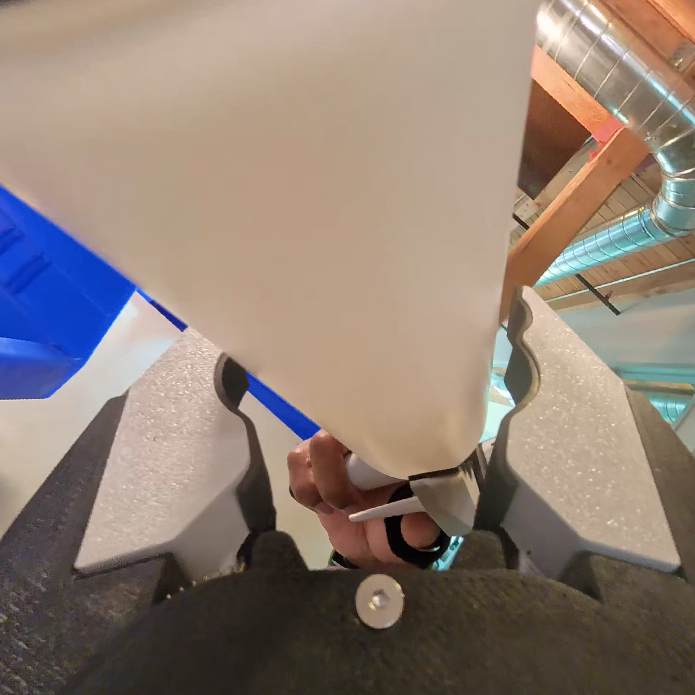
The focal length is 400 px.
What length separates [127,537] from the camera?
0.215 ft

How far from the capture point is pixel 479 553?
5.8cm

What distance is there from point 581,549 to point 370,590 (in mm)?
32

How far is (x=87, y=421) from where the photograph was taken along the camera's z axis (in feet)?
0.931

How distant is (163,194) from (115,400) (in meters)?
0.061

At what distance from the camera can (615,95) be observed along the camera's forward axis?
1.581m

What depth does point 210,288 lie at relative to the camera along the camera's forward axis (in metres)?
0.058

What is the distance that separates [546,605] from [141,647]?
4.8cm

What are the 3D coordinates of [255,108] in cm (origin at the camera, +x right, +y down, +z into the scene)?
(-0.9, -2.3, 3.8)

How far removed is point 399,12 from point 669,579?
3.04 inches

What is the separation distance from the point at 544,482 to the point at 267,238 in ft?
0.195

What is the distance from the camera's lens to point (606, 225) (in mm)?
2334

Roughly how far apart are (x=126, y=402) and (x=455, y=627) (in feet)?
0.247

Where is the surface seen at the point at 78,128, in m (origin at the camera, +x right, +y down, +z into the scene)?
(-0.025, -0.020, 0.038)

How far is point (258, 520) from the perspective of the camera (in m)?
0.078

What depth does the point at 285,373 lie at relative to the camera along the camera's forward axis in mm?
82

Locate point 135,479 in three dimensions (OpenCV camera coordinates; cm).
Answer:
(-3.6, 2.3, 7.4)

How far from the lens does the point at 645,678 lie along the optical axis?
43 mm
